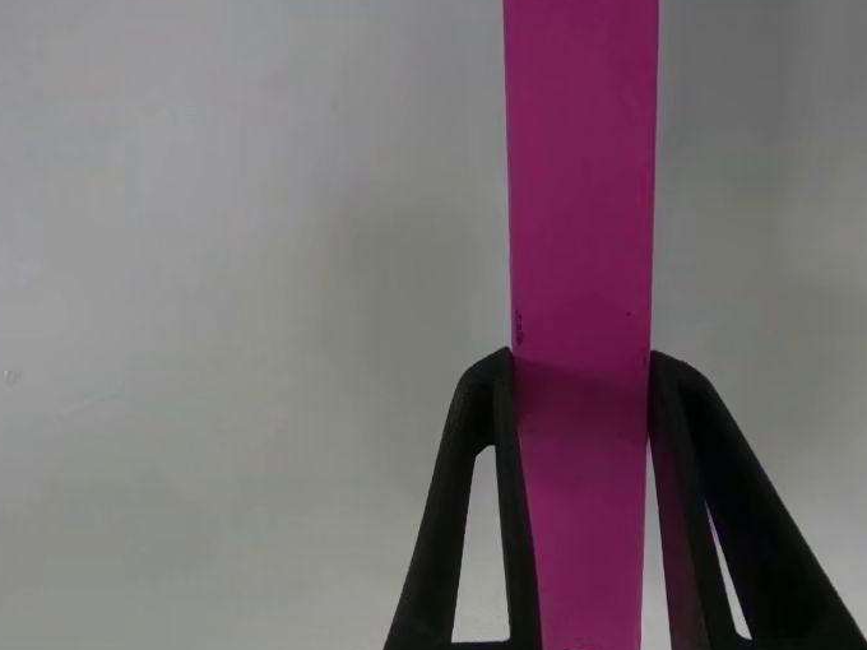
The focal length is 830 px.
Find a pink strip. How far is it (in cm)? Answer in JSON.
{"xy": [580, 283], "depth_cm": 11.2}
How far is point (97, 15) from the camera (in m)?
0.139
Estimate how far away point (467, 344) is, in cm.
15.7
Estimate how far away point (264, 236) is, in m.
0.150
